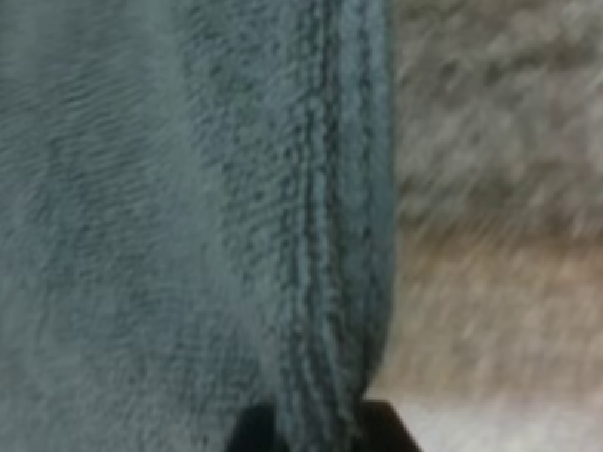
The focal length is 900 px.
The z-distance from the camera to the spot at 58,52 is 16.1 cm.
Looking through the camera, the spot at 5,46 is about 17.0 cm away.
The Euclidean distance from the spot at 42,337 to the spot at 5,46 measures 5.5 cm.
From the viewpoint of this photo, the spot at 498,304 is 16.4 cm away.
